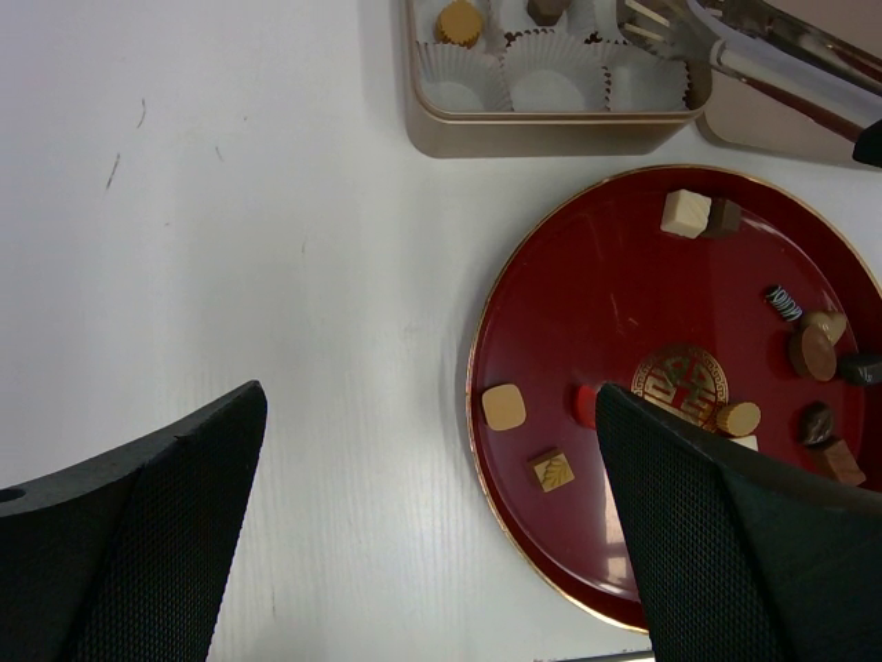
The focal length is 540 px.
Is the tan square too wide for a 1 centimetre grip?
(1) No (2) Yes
2

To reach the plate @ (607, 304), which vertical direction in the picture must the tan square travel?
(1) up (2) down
1

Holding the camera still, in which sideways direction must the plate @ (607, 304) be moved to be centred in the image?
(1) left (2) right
1

